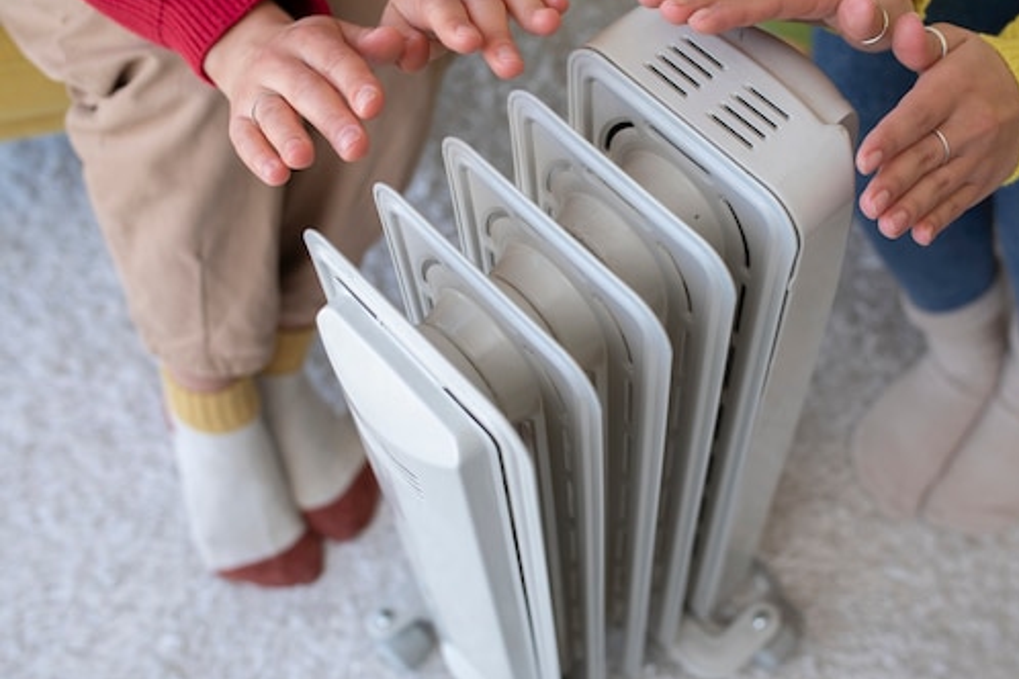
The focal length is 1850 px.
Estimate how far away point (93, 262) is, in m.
1.67
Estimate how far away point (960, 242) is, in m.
1.40
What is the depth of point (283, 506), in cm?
148.2
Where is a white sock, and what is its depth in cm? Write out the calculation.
Pixel: (932, 403)
Endpoints: (876, 502), (999, 285)
Size in pixels = sqrt((999 - 876)**2 + (502 - 285)**2) = 249 px
Actual size ~ 21.0 cm
Depth = focal length * actual size / size in pixels = 1850 * 21.0 / 249 = 156.0 cm
